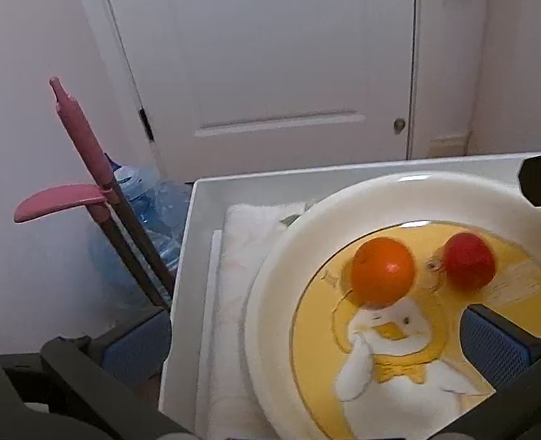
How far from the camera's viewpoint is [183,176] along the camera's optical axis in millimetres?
1468

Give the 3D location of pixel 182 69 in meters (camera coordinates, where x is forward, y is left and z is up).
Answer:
(1.184, 0.240, 0.396)

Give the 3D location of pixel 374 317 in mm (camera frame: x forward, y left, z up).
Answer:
(246, -56, -53)

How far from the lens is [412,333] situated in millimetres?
236

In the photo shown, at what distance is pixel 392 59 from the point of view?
114.9cm

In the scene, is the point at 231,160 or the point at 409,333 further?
the point at 231,160

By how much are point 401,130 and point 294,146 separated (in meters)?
0.324

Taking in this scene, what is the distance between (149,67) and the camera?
117.4 cm

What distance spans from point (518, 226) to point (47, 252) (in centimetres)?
85.8

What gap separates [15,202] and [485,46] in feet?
3.823

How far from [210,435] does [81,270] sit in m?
0.888

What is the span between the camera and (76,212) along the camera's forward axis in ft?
3.304

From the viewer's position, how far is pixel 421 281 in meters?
0.257

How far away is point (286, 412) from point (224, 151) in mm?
1247

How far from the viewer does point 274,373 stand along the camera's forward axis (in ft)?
0.694

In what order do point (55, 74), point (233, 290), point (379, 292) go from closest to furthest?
1. point (379, 292)
2. point (233, 290)
3. point (55, 74)

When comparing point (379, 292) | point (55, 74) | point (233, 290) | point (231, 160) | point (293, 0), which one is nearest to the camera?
point (379, 292)

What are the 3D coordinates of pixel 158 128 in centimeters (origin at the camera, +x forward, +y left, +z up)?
(132.9, 33.2, 26.5)

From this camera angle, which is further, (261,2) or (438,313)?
(261,2)

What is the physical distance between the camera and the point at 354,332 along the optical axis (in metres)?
0.242

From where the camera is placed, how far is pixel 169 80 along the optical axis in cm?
121.0

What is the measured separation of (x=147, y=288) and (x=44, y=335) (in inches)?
16.37
